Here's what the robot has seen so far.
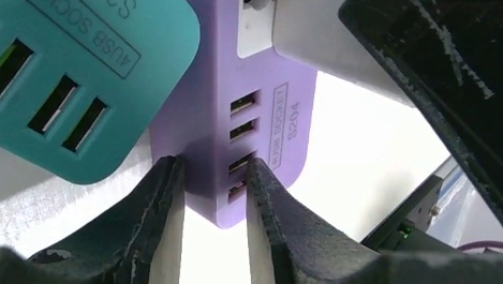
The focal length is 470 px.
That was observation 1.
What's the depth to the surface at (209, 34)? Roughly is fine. 113 millimeters.
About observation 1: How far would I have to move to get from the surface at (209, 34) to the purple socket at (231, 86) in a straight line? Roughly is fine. 17 millimeters.
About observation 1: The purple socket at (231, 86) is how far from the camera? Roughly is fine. 125 millimeters.
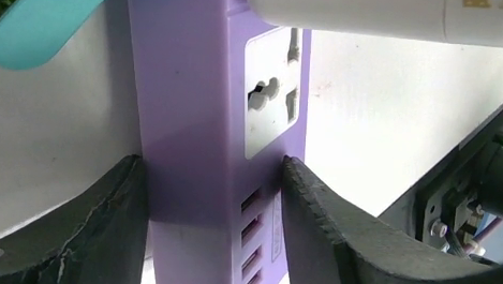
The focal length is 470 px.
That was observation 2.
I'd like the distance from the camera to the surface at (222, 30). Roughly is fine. 105 millimeters.
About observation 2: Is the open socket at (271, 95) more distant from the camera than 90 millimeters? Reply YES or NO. YES.
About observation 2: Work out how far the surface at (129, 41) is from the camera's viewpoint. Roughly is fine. 135 millimeters.
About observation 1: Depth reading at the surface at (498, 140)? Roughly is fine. 89 millimeters.
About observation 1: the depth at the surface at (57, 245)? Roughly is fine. 77 millimeters.
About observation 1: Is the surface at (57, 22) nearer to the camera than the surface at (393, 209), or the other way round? The surface at (57, 22).
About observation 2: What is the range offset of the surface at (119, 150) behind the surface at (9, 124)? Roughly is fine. 28 millimeters.
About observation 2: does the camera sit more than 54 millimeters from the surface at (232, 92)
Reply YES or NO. YES.
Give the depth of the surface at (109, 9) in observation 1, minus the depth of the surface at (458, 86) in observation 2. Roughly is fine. -233 millimeters.
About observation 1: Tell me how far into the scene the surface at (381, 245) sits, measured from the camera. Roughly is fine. 397 millimeters.
